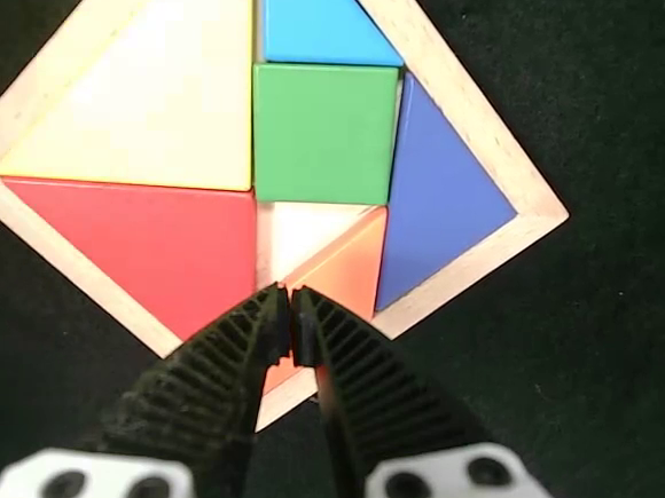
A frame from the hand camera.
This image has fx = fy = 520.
Range to the orange triangle at pixel <347, 270>?
Answer:
I'd say 148 mm.
So how far away from us is the point at <393, 347> in this picture?
Answer:
Close to 108 mm.
Pick the nearer of the point at <108, 305> and the point at <188, 0>.
Answer:
The point at <188, 0>, by the look of it.
distance camera the point at <384, 49>
Answer:
Depth: 125 mm.
I want to know how far the point at <7, 198> is from the camera.
Answer:
It's roughly 141 mm from the lens.
Which is closer to the camera if you compare the point at <298, 111> and the point at <145, 300>?
Answer:
The point at <298, 111> is the nearer one.
how far apart the point at <7, 198> and the point at <145, 300>
Answer:
Around 46 mm, point to point.
